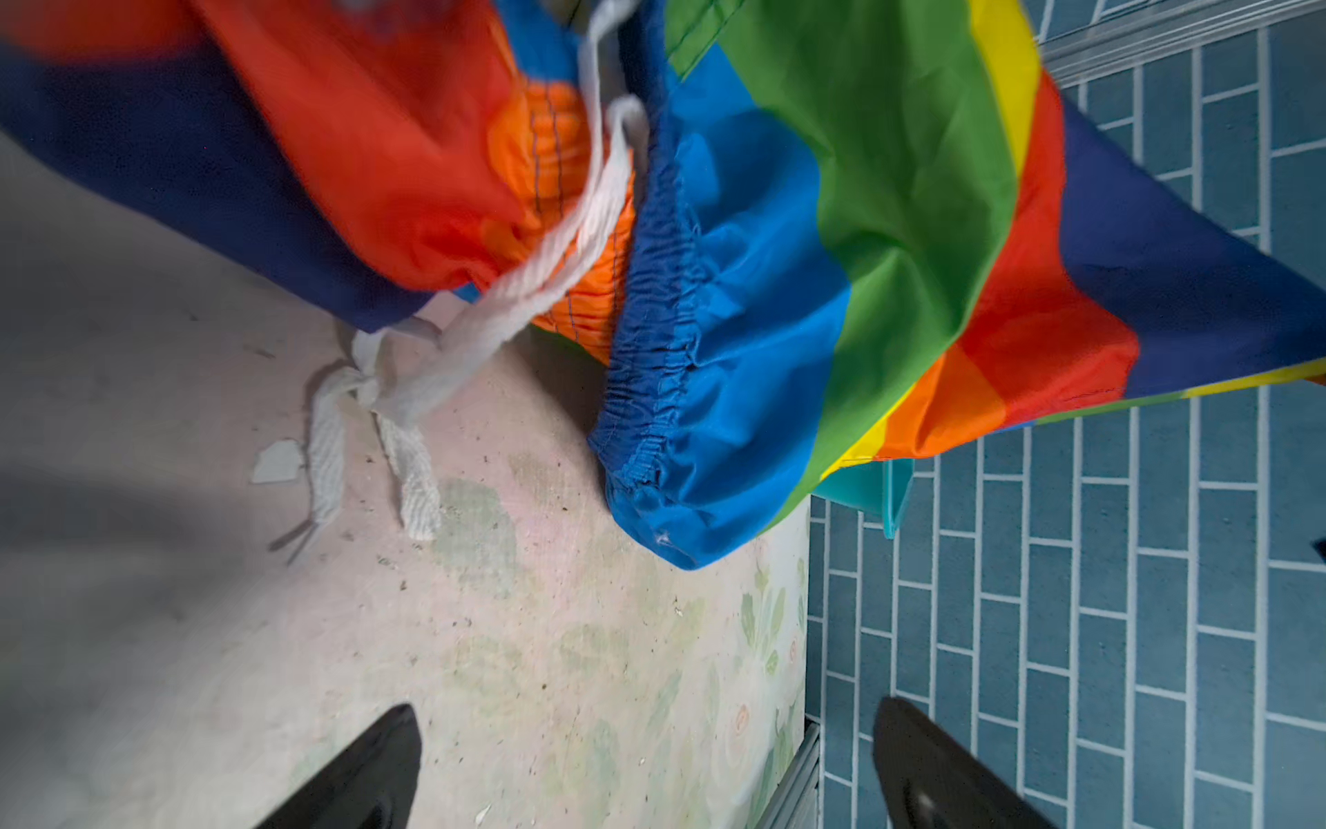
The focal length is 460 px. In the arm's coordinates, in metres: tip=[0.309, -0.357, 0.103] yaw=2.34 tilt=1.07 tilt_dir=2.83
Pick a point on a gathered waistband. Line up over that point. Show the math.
Gathered waistband: pixel (660, 323)
Going straight down, the gripper lands at: (377, 619)
Gap right in the picture ≈ 0.047 m
Gap up in the picture ≈ 0.085 m
Picture right, in the arm's axes = (cos(yaw), sin(yaw)) = (cos(2.34), sin(2.34)) = (-0.696, 0.718)
Picture up, in the arm's axes = (-sin(yaw), cos(yaw)) = (-0.718, -0.696)
Move = gap right * picture right + gap up * picture up = 0.047 * (-0.696, 0.718) + 0.085 * (-0.718, -0.696) = (-0.094, -0.025) m
Goal = tip + move = (0.309, -0.357) + (-0.094, -0.025) = (0.215, -0.382) m
Distance to move = sqrt((-0.094)^2 + (-0.025)^2) = 0.097 m
Lined up to begin with (within 0.02 m)? 0.097 >= 0.02, so no
